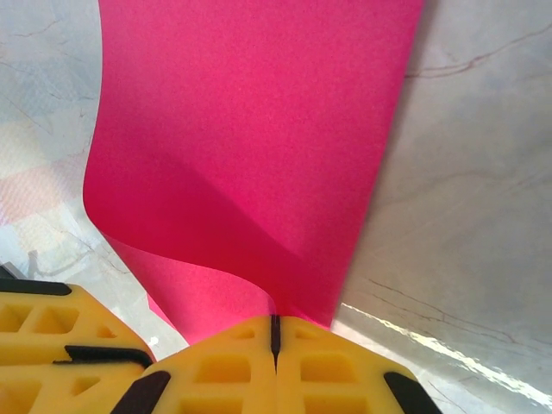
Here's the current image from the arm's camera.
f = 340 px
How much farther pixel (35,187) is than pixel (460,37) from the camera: 154 mm.
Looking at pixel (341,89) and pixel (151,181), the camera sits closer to pixel (341,89).
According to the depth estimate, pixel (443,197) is 65 mm from the camera.
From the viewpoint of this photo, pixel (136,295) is 183 mm away.
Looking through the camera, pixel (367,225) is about 78 mm away.
